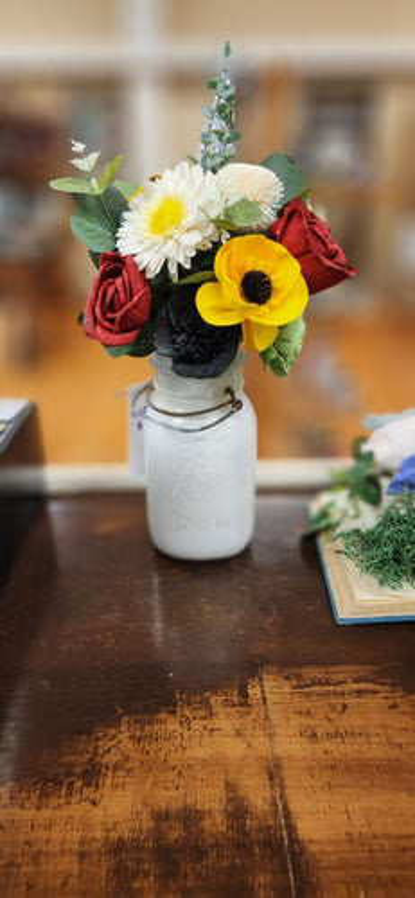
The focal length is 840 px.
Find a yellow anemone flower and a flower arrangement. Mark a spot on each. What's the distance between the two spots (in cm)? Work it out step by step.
Yellow anemone flower: at (254, 290), depth: about 68.9 cm
Flower arrangement: at (202, 254), depth: about 72.2 cm
Offset across the image: about 5.7 cm
Depth offset = 72.2 - 68.9 = 3.3 cm
Total distance = sqrt(offset across the image^2 + depth offset^2) = sqrt(5.7^2 + 3.3^2) = 6.6 cm
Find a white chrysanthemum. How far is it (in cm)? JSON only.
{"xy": [171, 220], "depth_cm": 68.2}
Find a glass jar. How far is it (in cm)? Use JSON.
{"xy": [200, 462], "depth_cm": 78.8}
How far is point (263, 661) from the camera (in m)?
0.727
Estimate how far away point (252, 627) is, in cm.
76.6
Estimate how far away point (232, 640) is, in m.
0.752
